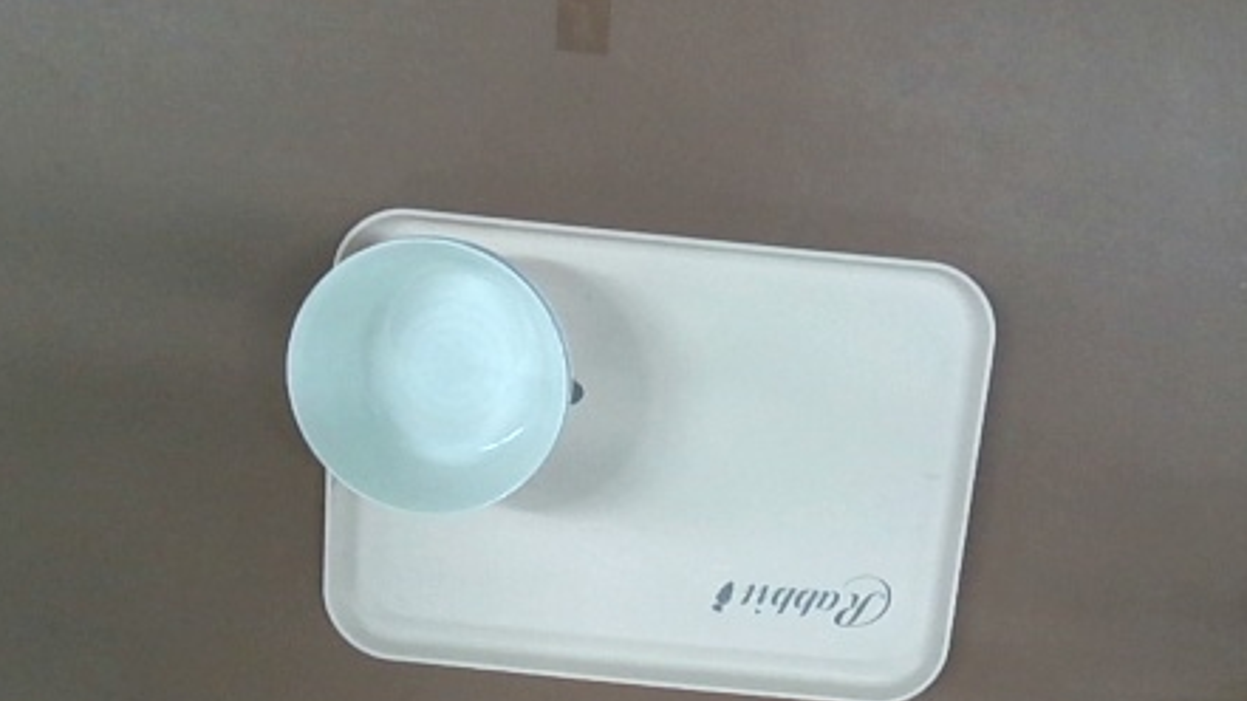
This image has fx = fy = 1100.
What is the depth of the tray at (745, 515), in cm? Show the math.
Real size ≈ 22.2 cm
Edge pixels: (627, 683), (671, 239)
Size in the image = √((671 − 627)² + (683 − 239)²) = 446 px
Depth = focal length × real size / size in the image = 1100 × 22.2 / 446 = 54.8 cm
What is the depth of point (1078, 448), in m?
0.53
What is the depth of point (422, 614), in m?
0.54
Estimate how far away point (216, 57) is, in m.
0.49
